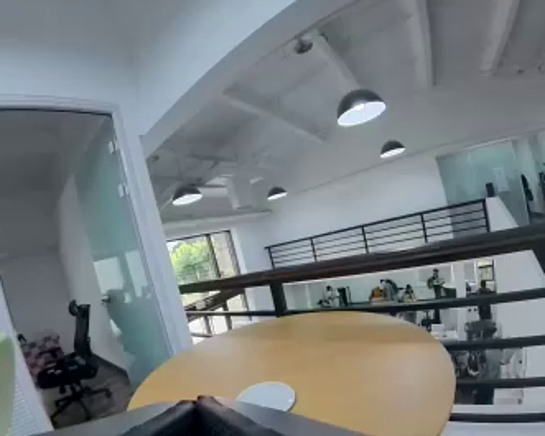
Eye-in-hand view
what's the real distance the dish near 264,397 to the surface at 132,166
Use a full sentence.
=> As the crow flies, the dish near 264,397 to the surface at 132,166 is 160 cm.
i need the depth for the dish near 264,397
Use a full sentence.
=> In this image, the depth of the dish near 264,397 is roughly 52 cm.
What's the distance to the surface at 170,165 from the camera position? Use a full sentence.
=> Judging by eye, the surface at 170,165 is 464 cm from the camera.
